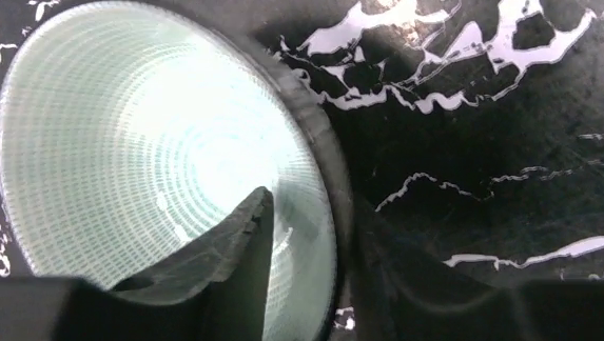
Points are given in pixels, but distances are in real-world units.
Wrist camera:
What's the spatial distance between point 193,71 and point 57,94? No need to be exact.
4 cm
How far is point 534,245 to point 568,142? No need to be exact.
3 cm
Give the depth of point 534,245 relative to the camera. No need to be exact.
13 cm
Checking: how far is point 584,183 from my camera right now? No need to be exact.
12 cm
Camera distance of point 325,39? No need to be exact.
15 cm
